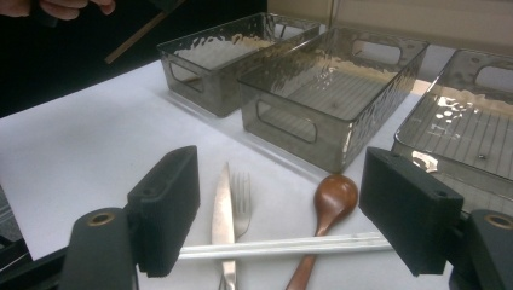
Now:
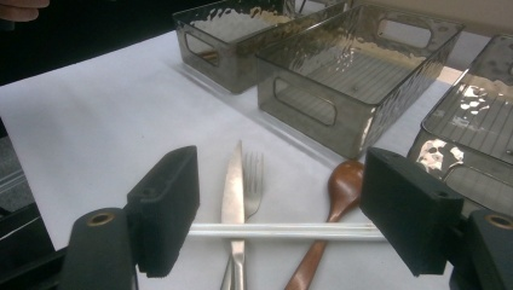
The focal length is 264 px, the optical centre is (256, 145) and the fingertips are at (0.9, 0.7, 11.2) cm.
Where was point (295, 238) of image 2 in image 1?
[285, 254]
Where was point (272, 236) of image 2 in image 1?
[263, 253]
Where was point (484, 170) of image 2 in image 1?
[458, 176]
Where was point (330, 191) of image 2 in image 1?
[317, 206]
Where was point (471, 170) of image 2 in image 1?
[446, 177]
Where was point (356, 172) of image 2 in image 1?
[340, 185]
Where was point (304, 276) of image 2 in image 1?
out of view
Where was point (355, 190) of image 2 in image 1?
[340, 202]
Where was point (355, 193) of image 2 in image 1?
[340, 206]
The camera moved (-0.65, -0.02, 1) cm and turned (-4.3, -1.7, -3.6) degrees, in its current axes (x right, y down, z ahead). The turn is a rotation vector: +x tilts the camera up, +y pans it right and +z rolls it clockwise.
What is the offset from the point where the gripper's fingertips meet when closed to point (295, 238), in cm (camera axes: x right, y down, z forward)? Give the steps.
In image 1: (285, 254)
Lens distortion: small
Without the rotation = (285, 254) rotated by (4.3, 1.7, 3.6) degrees = (286, 234)
Parallax in x = 286 − 295 = -9 px, too small to triangulate
Depth by eye ≈ 22.7 cm
Right of the camera = (x − centre x) × depth / focal length = (295 − 256) × 22.7 / 264 = 3.4 cm
Down from the camera = (y − centre y) × depth / focal length = (238 − 145) × 22.7 / 264 = 8.0 cm
From the fingertips = (right, down, depth) − fingertips = (3.4, 8.0, 22.7) − (0.9, 0.7, 11.2) = (2.5, 7.3, 11.5) cm
Between the fingers? no
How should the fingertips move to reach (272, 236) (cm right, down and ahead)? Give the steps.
In image 1: (263, 253)
Lens distortion: small
Without the rotation = (263, 253) rotated by (4.3, 1.7, 3.6) degrees = (265, 231)
Parallax in x = 265 − 272 = -7 px, too small to triangulate
Depth by eye ≈ 21.4 cm
Right of the camera = (x − centre x) × depth / focal length = (272 − 256) × 21.4 / 264 = 1.3 cm
Down from the camera = (y − centre y) × depth / focal length = (236 − 145) × 21.4 / 264 = 7.4 cm
From the fingertips = (right, down, depth) − fingertips = (1.3, 7.4, 21.4) − (0.9, 0.7, 11.2) = (0.4, 6.7, 10.2) cm
Between the fingers? no
